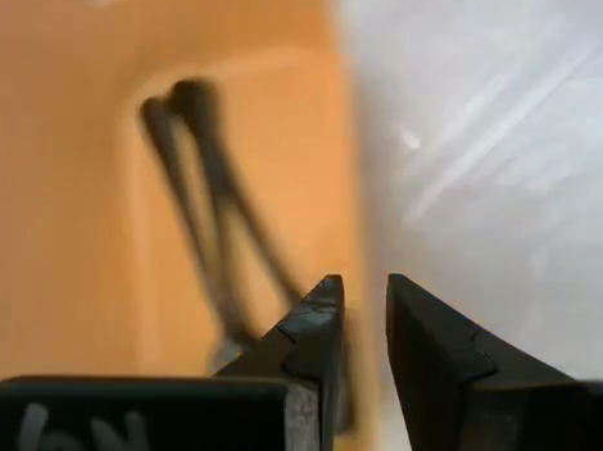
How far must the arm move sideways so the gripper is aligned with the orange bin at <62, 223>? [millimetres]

124 mm left

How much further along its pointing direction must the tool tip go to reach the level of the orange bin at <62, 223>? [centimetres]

About 7.3 cm

